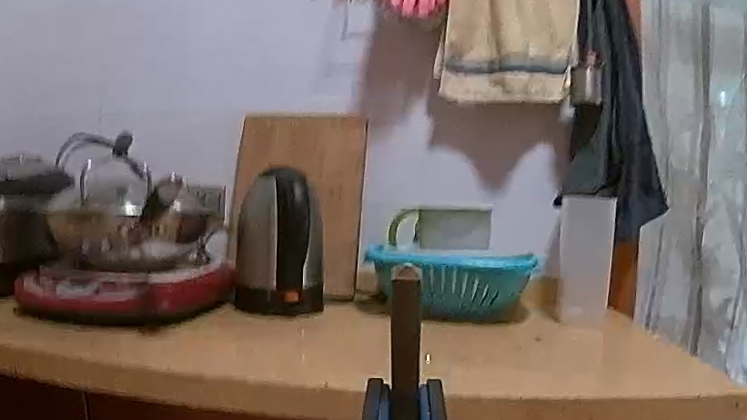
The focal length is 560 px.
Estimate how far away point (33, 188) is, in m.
0.826
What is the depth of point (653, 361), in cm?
67.4
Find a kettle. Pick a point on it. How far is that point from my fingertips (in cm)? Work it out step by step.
Where the fingertips would meet: pixel (403, 405), depth ~ 13.1 cm
Kettle: pixel (277, 240), depth ~ 83.4 cm
Forward = object depth - fingertip depth = 83.4 - 13.1 = 70.3 cm
Right of the fingertips ~ -19.3 cm
Down from the fingertips ~ -6.3 cm
Straight-line distance = sqrt(forward**2 + right**2 + down**2) = sqrt(70.3**2 + (-19.3)**2 + (-6.3)**2) = 73.2 cm
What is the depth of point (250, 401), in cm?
55.1
